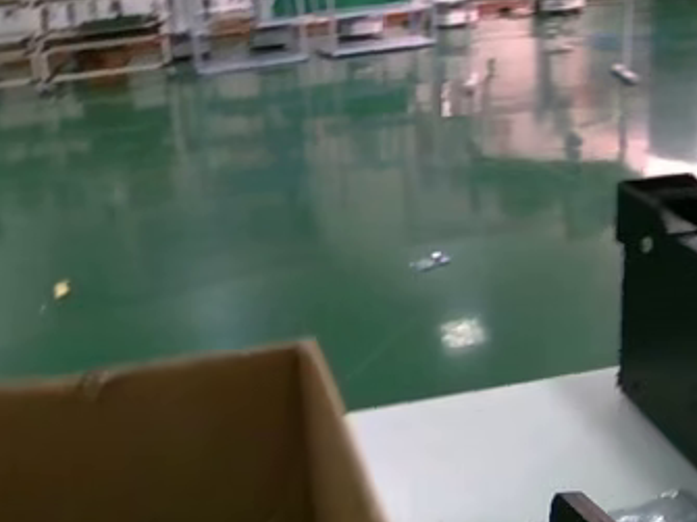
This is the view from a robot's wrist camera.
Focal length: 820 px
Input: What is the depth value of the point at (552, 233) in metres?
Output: 3.140
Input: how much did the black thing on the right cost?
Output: Can't tell its cost from a photo.
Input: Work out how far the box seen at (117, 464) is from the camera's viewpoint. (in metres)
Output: 0.419
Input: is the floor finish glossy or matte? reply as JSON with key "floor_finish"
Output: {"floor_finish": "glossy"}
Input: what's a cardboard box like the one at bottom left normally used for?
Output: It's normally used for packing, storing or shipping items.
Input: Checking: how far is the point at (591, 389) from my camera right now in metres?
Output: 0.660
